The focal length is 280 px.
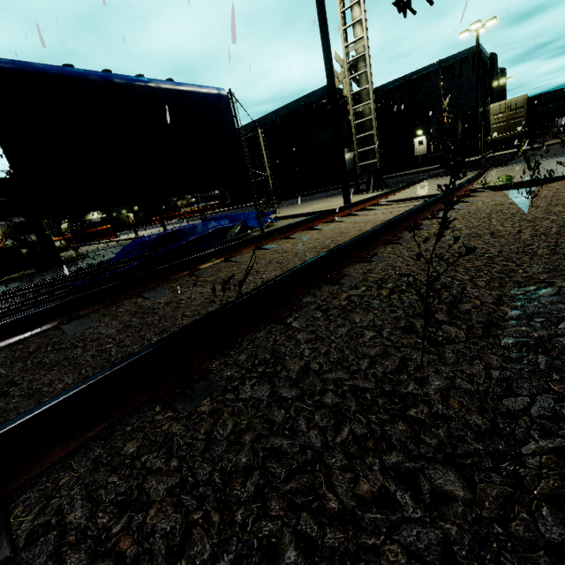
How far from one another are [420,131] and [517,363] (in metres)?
47.3

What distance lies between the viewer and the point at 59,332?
8.30 ft

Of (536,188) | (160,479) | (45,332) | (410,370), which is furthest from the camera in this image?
(536,188)

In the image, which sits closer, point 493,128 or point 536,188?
point 536,188

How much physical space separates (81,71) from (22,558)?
5547 mm

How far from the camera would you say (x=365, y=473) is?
0.86 m

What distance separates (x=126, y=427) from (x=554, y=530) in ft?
4.42

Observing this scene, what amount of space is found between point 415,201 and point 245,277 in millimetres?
6611

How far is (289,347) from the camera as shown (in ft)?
4.79

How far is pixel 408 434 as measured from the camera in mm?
959

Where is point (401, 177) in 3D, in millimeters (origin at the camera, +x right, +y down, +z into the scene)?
(10330, -9102, 24578)

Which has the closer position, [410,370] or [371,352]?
[410,370]

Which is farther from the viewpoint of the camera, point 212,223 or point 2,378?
point 212,223

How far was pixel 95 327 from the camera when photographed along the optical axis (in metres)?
2.46

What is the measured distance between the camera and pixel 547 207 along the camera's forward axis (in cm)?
354

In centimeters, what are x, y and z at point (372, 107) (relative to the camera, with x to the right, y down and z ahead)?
(309, -598, 963)

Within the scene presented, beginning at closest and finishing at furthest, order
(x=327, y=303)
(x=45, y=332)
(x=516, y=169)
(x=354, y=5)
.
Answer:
(x=327, y=303) < (x=45, y=332) < (x=516, y=169) < (x=354, y=5)

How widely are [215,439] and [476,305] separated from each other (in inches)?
62.8

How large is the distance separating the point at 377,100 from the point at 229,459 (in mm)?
49538

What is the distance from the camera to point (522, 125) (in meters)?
24.4

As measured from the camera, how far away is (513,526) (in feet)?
2.30

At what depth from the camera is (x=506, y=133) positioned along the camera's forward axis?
24.9 meters

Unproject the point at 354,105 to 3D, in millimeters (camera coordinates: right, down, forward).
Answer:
(2746, -6755, 10781)
